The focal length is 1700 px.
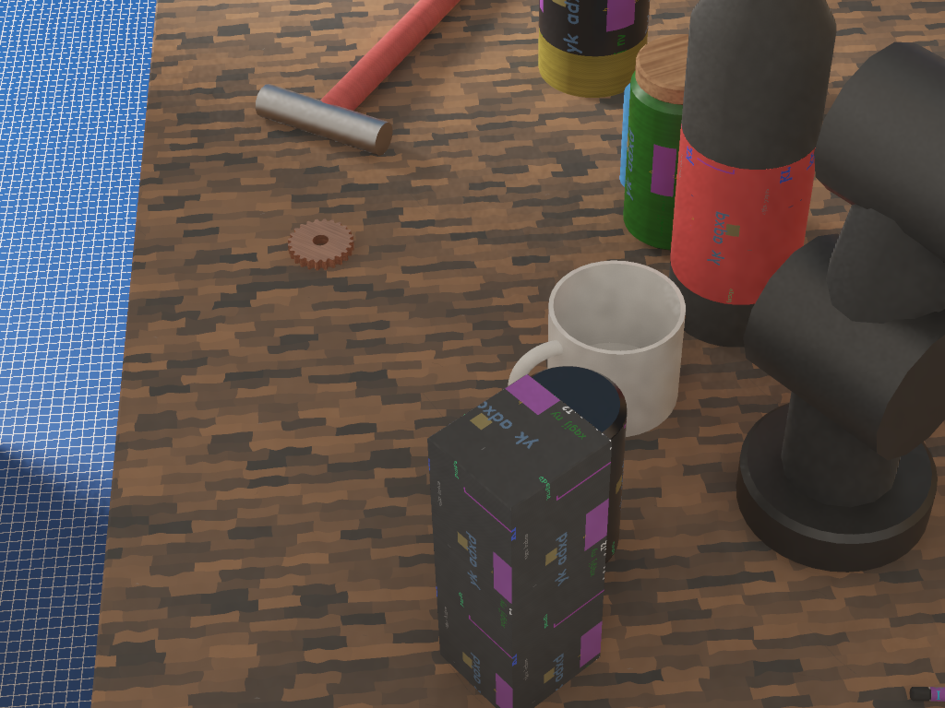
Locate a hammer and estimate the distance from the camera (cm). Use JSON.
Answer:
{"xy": [354, 88], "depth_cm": 134.2}

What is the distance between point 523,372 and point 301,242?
0.25 metres

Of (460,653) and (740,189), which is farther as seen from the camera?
(740,189)

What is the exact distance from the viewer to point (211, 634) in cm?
100.0

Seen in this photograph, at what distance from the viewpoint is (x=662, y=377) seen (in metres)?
1.08

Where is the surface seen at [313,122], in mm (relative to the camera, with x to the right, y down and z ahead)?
(-124, -180, 1319)

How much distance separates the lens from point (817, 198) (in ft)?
4.16

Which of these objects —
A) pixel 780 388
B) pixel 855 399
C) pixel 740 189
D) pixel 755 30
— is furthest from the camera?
pixel 780 388

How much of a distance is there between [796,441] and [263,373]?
0.37m

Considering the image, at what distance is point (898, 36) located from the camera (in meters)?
1.42

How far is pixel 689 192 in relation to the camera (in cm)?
109.2

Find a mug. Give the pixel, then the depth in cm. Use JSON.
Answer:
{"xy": [617, 324], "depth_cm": 114.7}

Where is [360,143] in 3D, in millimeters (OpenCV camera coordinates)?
(-86, -162, 1306)

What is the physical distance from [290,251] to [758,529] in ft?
1.33

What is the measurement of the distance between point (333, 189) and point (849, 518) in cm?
48.7

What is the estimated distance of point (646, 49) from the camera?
1.16m

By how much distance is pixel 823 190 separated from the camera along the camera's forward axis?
127.6 cm

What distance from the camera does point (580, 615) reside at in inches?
36.76
